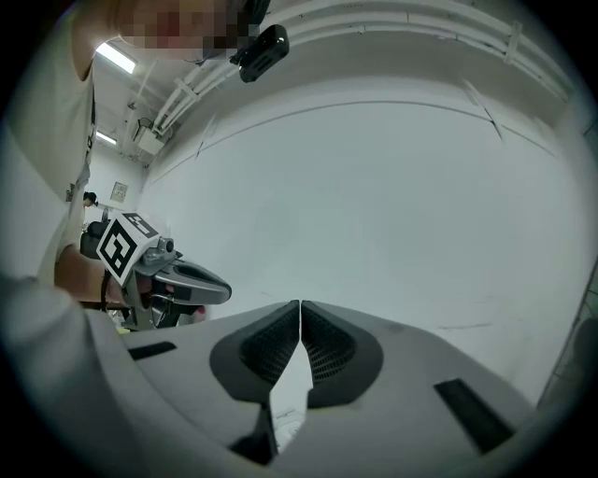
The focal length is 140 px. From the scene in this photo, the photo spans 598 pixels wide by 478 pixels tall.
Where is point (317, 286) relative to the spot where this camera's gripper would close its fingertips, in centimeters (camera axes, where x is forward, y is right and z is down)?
(43.7, 7.3, 14.9)

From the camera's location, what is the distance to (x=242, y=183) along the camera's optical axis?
816 millimetres

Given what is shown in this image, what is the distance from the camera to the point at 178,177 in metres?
1.354

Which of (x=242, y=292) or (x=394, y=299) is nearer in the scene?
(x=394, y=299)

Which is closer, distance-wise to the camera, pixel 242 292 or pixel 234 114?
pixel 242 292

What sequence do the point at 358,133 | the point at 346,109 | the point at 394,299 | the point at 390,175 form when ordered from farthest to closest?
the point at 346,109, the point at 358,133, the point at 390,175, the point at 394,299

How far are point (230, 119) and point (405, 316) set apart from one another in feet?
6.622

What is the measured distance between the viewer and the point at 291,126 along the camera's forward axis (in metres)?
0.755

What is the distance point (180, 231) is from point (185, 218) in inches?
5.23

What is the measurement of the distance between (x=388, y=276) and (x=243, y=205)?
0.793m

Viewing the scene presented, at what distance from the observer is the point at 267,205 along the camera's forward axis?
705 millimetres

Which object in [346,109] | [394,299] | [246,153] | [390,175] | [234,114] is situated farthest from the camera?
[234,114]

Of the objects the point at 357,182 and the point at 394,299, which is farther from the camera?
the point at 357,182

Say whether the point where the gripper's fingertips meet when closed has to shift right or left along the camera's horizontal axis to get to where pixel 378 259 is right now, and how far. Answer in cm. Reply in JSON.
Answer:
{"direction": "right", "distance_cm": 29.3}

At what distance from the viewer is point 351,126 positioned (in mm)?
600

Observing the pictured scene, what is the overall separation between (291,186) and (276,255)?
0.342 metres

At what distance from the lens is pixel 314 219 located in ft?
1.951

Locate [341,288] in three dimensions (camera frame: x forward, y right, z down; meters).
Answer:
(0.506, 0.155, 0.199)

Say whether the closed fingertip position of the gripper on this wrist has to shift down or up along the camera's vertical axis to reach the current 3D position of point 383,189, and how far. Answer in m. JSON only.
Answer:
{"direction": "up", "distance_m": 0.236}

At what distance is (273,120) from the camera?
0.836 m

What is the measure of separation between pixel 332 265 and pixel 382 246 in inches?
7.97

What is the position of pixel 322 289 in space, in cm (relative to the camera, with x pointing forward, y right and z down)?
(53.3, 8.8, 21.5)

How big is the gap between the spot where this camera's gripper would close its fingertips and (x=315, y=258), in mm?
467

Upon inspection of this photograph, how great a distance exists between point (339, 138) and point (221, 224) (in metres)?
0.841

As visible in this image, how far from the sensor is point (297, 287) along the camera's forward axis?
1.884 ft

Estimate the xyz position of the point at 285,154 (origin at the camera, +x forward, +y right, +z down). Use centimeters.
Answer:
(72.3, -8.5, -45.6)

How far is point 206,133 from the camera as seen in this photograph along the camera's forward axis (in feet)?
4.223
